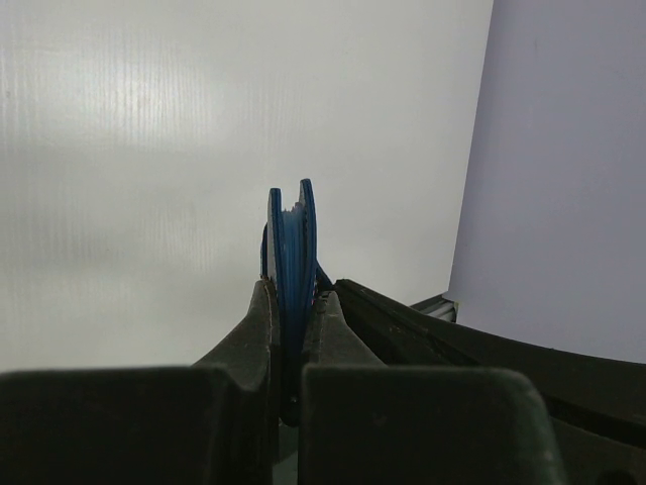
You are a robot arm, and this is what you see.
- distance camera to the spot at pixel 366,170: 51.6 centimeters
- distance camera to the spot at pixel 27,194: 26.1 centimeters
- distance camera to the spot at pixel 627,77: 58.6 centimeters
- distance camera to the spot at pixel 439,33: 56.7 centimeters
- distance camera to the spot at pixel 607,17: 59.5 centimeters
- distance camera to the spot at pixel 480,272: 77.2 centimeters
